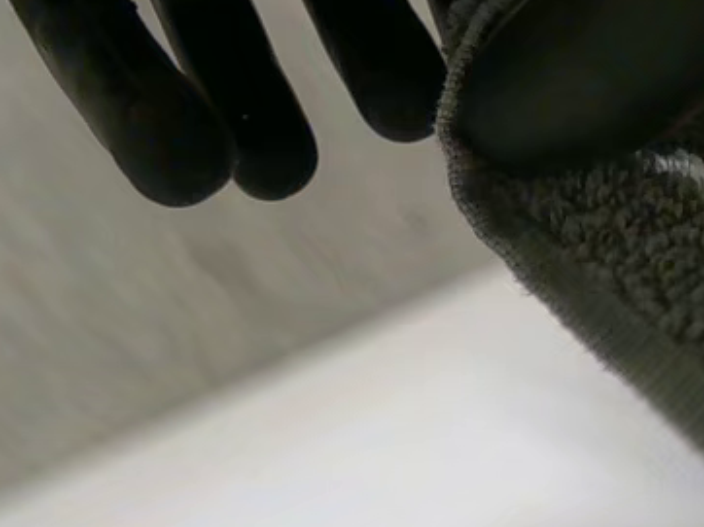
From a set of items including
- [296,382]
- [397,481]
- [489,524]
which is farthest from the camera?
[296,382]

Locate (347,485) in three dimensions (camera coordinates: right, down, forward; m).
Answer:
(-0.002, 0.108, 0.382)

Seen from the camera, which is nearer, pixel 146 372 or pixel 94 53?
pixel 94 53

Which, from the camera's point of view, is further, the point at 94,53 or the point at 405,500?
the point at 405,500

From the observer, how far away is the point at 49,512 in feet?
1.670

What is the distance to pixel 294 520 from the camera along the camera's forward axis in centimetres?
36.7

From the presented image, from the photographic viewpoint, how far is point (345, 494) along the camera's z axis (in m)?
0.373

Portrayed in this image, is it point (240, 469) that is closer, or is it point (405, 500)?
point (405, 500)

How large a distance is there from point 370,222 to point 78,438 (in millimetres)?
291

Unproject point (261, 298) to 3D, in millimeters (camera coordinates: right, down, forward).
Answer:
(-74, 28, 647)

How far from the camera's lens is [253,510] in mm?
396

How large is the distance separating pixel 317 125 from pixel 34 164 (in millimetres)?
228

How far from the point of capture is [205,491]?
1.454ft

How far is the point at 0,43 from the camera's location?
565 millimetres

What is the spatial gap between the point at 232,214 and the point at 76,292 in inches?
5.23

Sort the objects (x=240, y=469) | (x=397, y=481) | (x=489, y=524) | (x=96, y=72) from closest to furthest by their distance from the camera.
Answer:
(x=96, y=72) → (x=489, y=524) → (x=397, y=481) → (x=240, y=469)

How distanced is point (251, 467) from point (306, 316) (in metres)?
0.223

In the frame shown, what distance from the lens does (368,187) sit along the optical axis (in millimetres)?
680

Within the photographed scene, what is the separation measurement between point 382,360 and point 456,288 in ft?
0.518

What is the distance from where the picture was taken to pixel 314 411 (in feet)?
1.654

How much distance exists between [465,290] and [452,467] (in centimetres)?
32.6

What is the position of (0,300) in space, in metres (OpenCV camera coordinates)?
(-0.255, 0.026, 0.573)

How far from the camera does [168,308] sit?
61.9cm
